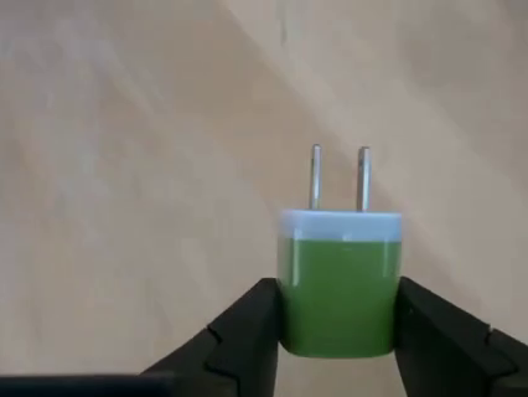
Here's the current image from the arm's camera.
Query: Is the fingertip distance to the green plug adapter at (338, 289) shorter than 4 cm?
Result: Yes.
